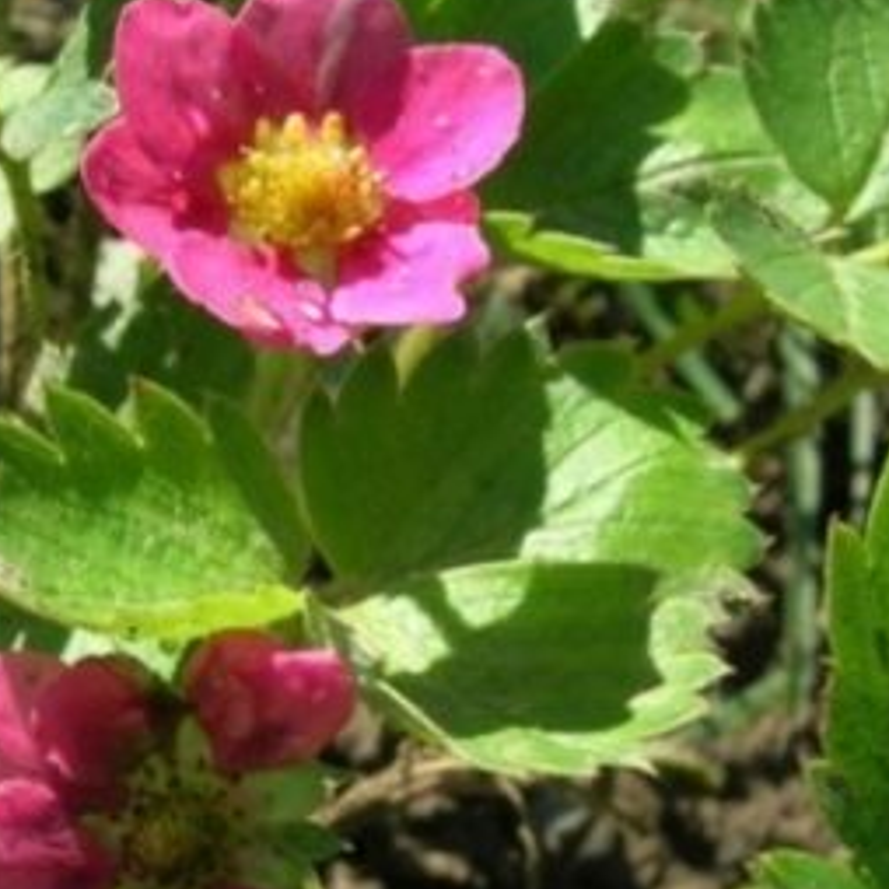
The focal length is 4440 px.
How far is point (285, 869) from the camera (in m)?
0.33
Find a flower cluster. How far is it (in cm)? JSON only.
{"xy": [145, 827], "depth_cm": 33.4}
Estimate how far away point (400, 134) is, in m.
0.34
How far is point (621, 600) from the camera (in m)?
0.32
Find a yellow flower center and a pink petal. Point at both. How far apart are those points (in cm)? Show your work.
Yellow flower center: at (302, 190), depth ≈ 33.6 cm
Pink petal: at (12, 873), depth ≈ 33.2 cm
Offset across the image ≈ 5.6 cm
Depth offset = 33.6 - 33.2 = 0.4 cm
Straight-line distance = sqrt(offset across the image^2 + depth offset^2) = sqrt(5.6^2 + 0.4^2) = 5.6 cm
